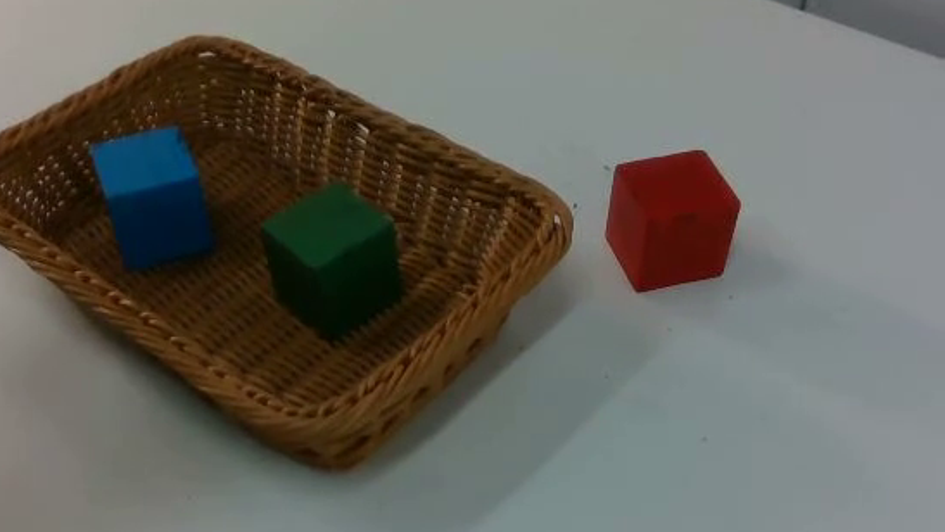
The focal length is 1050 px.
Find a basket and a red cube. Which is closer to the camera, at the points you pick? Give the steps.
Basket: at (360, 430), depth ≈ 46.0 cm
Red cube: at (672, 218), depth ≈ 52.4 cm
Comparison: 46.0 < 52.4
Closer to the camera: basket
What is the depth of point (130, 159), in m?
0.557
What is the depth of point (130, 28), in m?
0.763
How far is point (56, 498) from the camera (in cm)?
48.7
